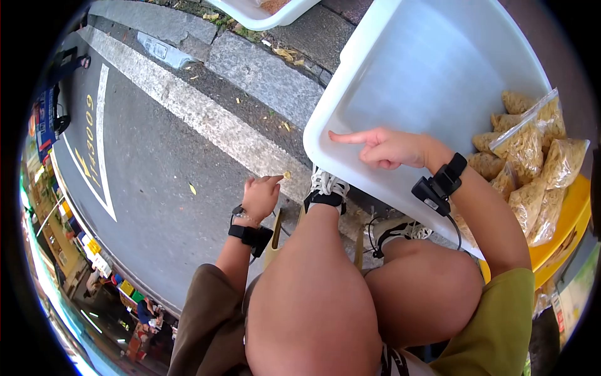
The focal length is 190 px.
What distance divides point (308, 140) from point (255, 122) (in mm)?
413

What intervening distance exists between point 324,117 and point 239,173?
0.566m

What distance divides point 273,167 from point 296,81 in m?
0.360

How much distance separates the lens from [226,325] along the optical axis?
7.27 inches

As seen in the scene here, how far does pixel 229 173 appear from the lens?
711 millimetres

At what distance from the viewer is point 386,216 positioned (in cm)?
73.0

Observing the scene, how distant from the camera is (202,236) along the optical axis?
3.301 ft

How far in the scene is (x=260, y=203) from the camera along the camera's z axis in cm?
38.7

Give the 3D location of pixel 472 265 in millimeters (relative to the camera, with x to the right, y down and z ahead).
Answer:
(194, 88, 163)

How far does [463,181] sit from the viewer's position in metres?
0.191

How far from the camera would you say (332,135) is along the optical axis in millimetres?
293

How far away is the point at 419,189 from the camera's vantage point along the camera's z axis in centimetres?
26.2

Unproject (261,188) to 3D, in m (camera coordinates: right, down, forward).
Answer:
(-0.116, -0.011, 0.413)

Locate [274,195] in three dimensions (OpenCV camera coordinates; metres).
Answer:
(-0.088, 0.004, 0.424)

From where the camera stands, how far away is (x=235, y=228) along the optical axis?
0.349 meters
